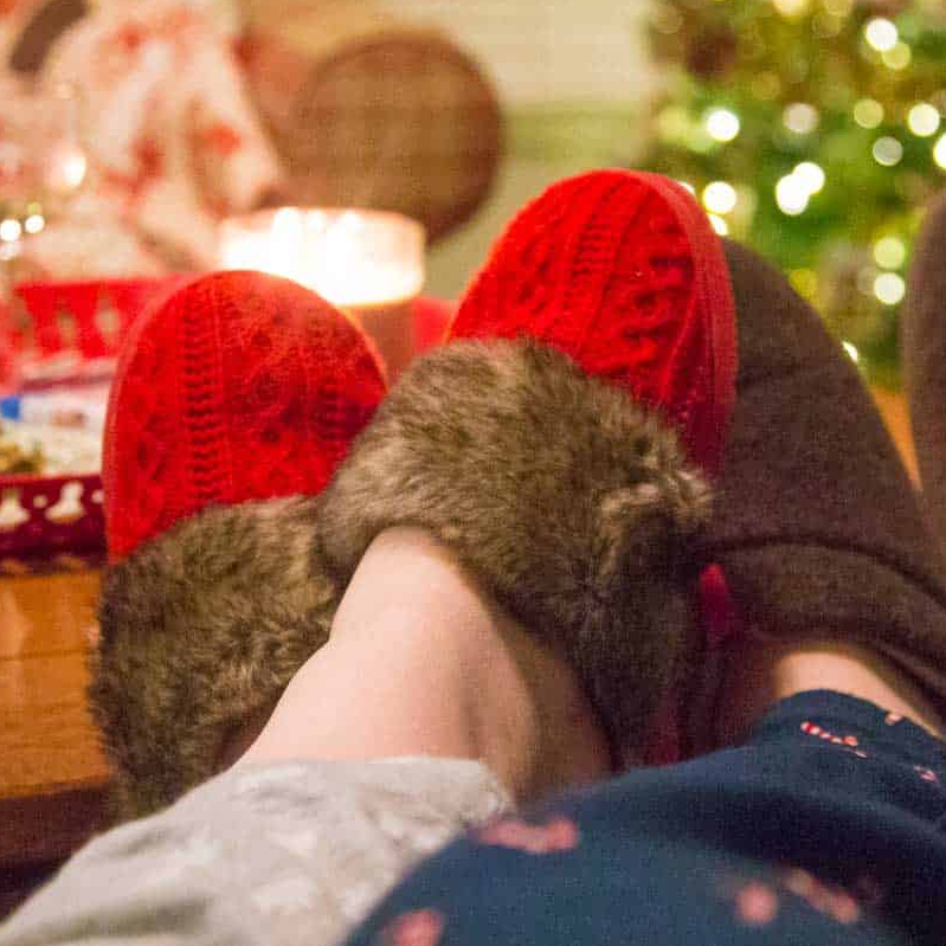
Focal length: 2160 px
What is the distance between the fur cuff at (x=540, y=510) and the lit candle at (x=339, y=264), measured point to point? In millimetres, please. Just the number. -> 235
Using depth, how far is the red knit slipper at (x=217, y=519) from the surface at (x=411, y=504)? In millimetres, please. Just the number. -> 96
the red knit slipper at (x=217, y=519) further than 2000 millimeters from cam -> nope
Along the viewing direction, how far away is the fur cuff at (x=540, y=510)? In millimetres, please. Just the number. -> 736
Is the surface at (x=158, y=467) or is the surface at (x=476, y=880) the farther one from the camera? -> surface at (x=158, y=467)
